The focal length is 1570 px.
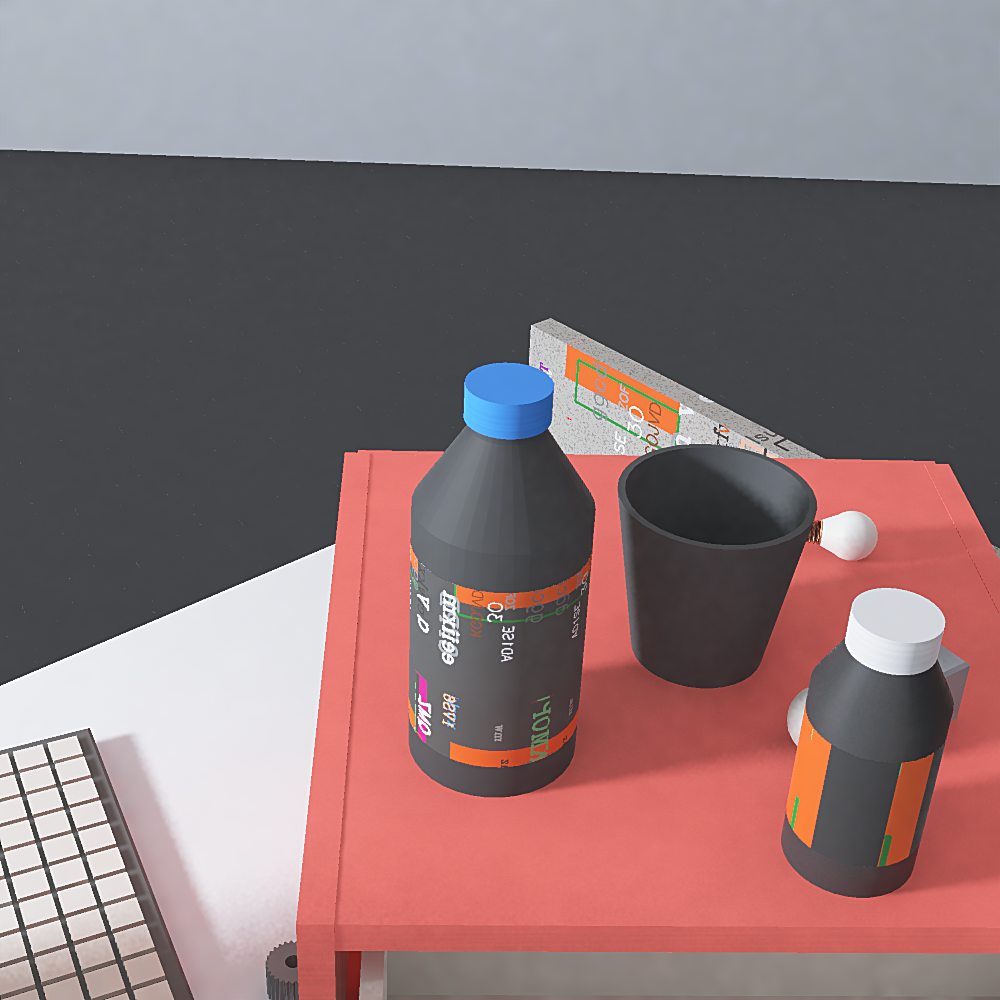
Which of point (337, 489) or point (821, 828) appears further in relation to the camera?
point (337, 489)

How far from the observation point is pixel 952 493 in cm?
77.7

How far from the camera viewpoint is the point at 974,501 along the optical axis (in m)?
2.545

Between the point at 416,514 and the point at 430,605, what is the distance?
0.033 meters

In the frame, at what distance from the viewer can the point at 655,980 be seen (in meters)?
0.621

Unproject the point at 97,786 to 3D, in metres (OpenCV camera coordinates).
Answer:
(-0.220, 0.157, 0.857)

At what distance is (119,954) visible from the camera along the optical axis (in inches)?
29.88

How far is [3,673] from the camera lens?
81.74 inches

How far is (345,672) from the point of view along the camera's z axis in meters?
0.639

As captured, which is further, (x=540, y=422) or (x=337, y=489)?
(x=337, y=489)

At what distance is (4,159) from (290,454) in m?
1.535

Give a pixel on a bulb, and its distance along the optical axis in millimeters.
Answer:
(845, 535), 710 millimeters

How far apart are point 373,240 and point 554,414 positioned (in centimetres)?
226.3

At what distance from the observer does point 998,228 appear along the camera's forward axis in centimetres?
355.2

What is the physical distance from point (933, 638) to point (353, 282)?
2.743m

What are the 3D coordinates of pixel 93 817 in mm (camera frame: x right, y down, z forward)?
(-216, 169, 833)

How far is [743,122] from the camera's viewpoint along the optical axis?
3.701m

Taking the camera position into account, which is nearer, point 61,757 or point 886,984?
point 886,984
